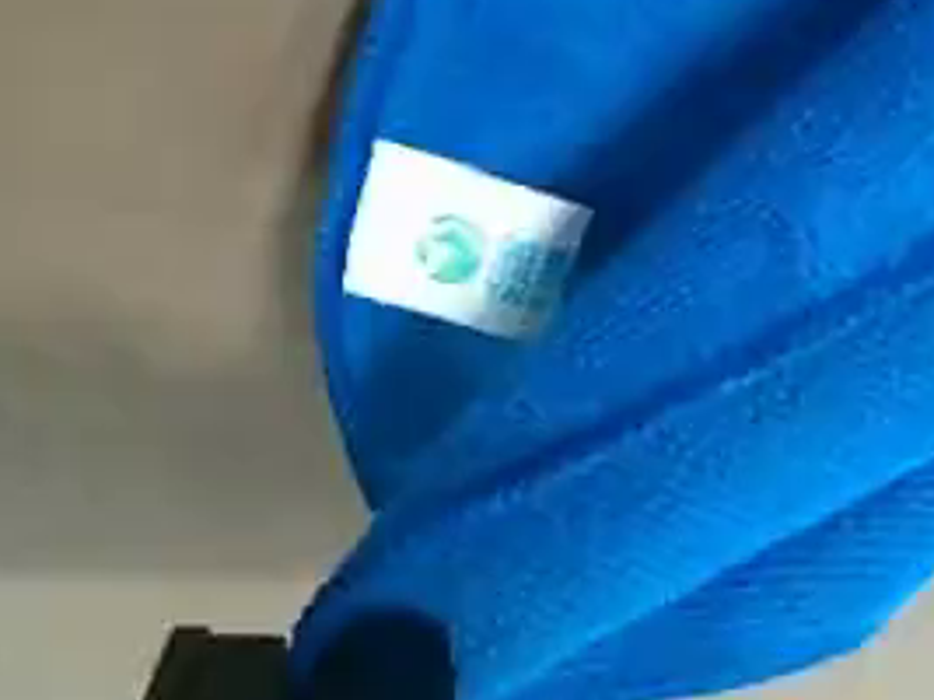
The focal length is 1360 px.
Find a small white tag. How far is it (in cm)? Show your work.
Location: (460, 246)
Edge pixels: (442, 317), (484, 172)
Size in pixels = √((484 − 442)² + (317 − 172)²) = 151 px
Physical size ≈ 2.1 cm
Depth = focal length × physical size / size in pixels = 1360 × 2.1 / 151 = 18.9 cm
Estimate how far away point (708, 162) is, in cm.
19.0
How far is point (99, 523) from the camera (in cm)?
20.6
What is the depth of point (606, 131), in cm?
18.5
